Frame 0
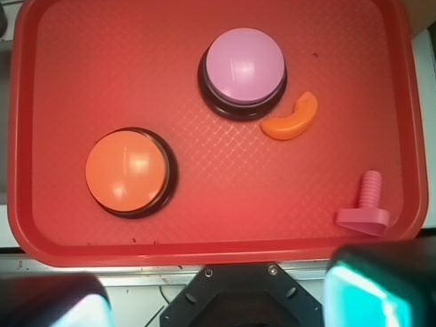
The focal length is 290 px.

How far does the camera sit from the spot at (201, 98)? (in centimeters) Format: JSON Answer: {"value_cm": 29.5}
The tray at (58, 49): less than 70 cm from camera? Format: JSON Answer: {"value": true}
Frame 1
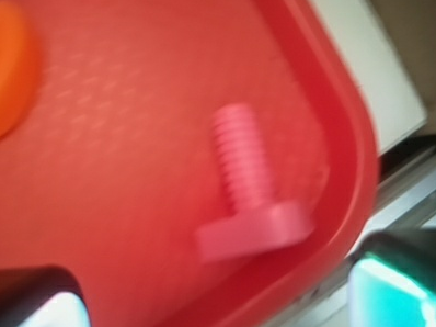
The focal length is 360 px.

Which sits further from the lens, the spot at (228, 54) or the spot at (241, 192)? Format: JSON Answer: {"value": "spot at (228, 54)"}
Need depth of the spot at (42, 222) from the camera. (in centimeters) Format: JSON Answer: {"value_cm": 14.1}
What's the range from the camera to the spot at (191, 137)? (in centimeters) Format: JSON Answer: {"value_cm": 15.5}
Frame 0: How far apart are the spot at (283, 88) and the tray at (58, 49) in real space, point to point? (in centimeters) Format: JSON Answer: {"value_cm": 23.4}
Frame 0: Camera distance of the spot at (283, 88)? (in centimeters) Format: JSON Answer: {"value_cm": 28.1}
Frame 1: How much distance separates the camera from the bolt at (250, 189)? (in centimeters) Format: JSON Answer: {"value_cm": 13.7}
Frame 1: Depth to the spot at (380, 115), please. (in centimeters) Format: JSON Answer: {"value_cm": 18.0}
